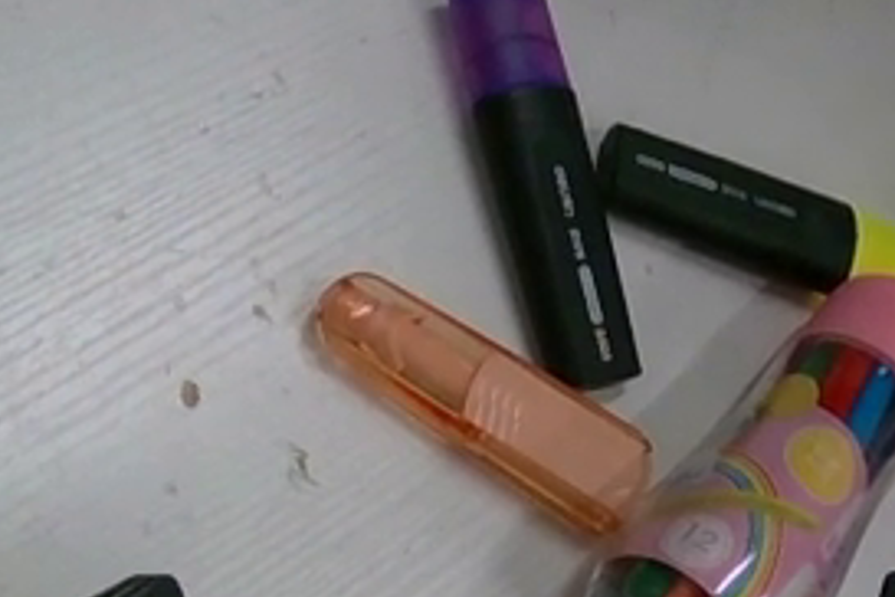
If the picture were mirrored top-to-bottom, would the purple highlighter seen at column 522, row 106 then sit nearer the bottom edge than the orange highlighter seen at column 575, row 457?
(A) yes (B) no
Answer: (A) yes
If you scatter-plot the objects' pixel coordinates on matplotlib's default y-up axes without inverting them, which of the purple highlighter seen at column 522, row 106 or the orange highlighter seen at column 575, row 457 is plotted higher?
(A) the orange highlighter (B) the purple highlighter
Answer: (A) the orange highlighter
